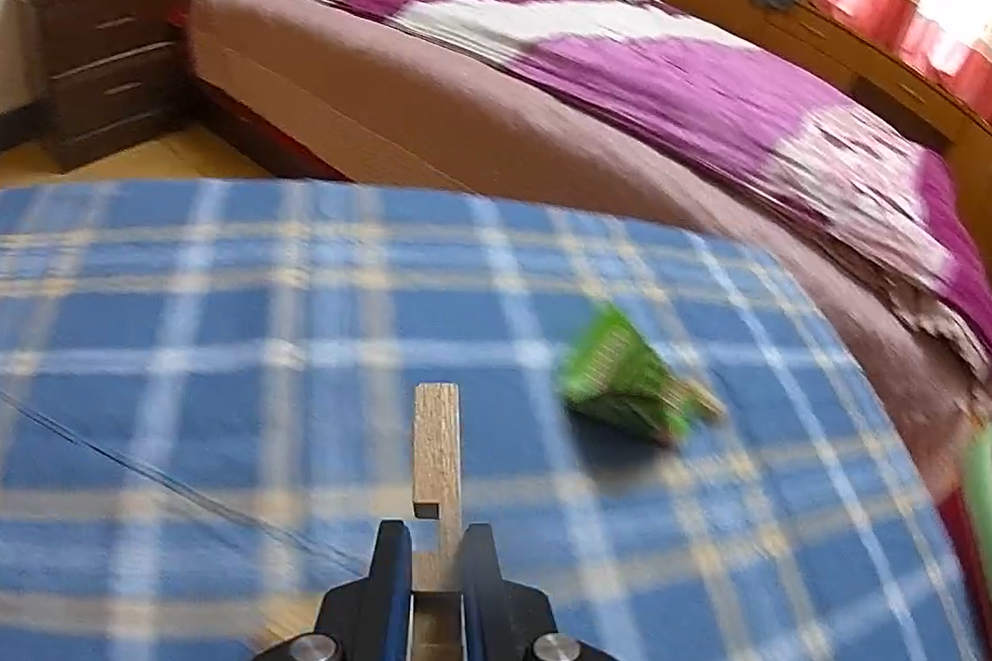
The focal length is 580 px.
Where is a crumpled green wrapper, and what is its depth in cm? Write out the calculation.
Pixel: (623, 377)
Edges: (573, 340), (683, 440)
Span in the image = sqrt((683 - 573)^2 + (440 - 340)^2) = 149 px
True span ≈ 6.4 cm
Distance = focal length * true span / span in the image = 580 * 6.4 / 149 = 24.9 cm
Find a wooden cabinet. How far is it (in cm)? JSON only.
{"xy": [871, 55], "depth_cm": 181.5}
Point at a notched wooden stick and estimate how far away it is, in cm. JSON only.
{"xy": [436, 457], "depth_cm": 13.3}
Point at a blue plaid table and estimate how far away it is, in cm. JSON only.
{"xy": [123, 354], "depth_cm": 20.5}
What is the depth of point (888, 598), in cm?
19.2
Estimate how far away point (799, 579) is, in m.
0.19
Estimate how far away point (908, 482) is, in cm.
24.5
